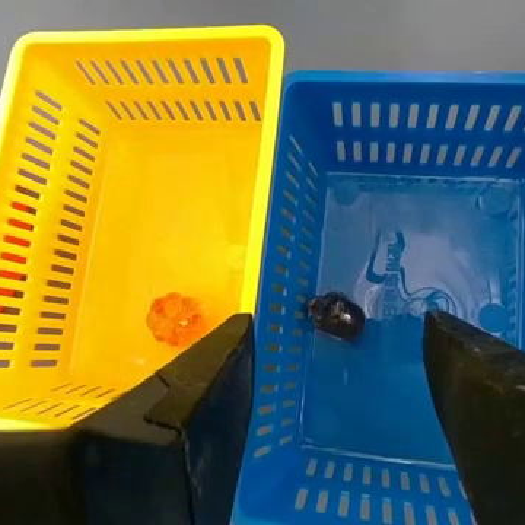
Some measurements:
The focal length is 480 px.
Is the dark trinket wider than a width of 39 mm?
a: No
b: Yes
a
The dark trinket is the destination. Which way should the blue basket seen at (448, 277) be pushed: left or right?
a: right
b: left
b
